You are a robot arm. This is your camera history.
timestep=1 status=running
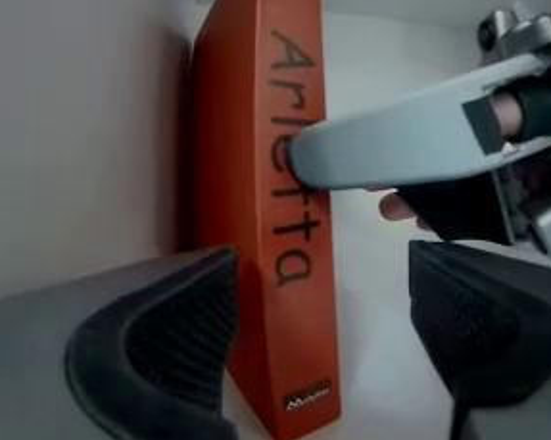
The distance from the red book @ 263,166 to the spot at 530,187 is 139 millimeters.
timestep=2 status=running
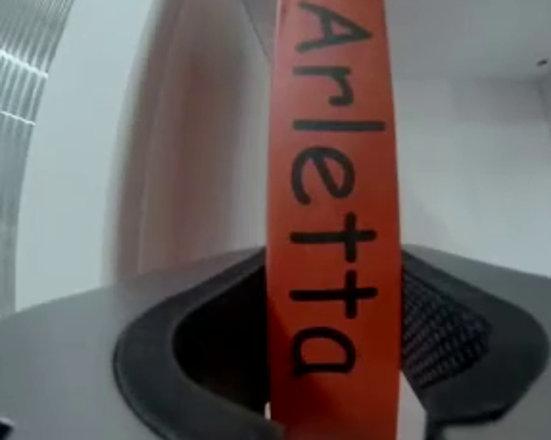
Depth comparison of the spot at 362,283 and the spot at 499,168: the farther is the spot at 499,168.
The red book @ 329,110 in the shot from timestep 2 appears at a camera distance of 92 millimeters.
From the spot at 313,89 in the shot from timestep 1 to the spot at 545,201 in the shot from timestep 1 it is 128 millimeters.
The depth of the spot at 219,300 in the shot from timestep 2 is 90 millimeters.
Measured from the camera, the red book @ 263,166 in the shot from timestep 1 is 127 millimeters away.
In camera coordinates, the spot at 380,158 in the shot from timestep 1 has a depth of 105 millimeters.
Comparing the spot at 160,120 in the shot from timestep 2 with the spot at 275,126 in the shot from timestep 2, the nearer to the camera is the spot at 275,126 in the shot from timestep 2.
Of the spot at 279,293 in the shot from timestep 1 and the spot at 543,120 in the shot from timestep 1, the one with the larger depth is the spot at 279,293 in the shot from timestep 1.
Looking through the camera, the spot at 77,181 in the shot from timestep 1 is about 93 millimeters away.
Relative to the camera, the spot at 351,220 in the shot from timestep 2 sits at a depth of 98 millimeters.
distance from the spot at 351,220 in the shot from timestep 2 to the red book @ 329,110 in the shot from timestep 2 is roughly 39 millimeters
